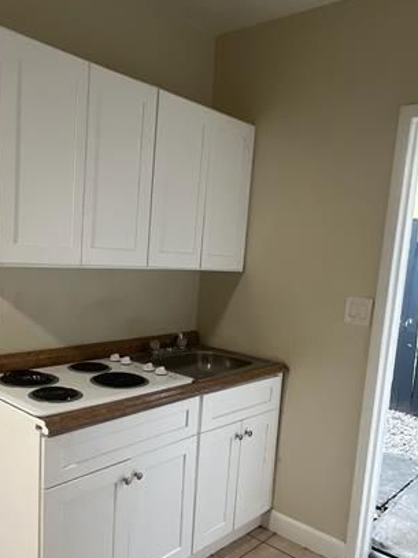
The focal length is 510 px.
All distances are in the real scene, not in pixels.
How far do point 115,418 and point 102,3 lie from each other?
1.83 metres

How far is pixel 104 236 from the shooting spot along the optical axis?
2044 millimetres

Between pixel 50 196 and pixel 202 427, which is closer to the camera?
pixel 50 196

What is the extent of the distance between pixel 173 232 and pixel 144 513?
4.02ft

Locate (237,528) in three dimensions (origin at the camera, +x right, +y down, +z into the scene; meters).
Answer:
(0.15, 1.27, 2.49)

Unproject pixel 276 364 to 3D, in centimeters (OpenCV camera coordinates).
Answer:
(35, 45, 267)

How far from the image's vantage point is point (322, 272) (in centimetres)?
256

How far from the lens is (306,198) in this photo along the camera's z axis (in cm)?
263

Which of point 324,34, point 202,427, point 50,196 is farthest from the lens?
point 324,34

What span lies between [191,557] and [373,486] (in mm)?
948

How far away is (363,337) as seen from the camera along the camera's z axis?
242cm

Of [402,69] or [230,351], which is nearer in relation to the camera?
[402,69]

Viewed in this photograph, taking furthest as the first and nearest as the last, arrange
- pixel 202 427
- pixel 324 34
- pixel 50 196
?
pixel 324 34 → pixel 202 427 → pixel 50 196

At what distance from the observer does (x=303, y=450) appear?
261cm

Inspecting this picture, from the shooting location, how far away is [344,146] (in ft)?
8.24

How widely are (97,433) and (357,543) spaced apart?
4.93ft

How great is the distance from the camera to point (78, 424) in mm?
1600

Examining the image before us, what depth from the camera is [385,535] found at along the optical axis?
271cm

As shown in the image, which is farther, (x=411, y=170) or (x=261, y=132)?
(x=261, y=132)

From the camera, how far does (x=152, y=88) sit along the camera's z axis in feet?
7.19

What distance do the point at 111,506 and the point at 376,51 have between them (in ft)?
7.29

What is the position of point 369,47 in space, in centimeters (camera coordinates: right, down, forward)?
(71, -102, 244)

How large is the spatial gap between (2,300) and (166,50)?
1.54 m
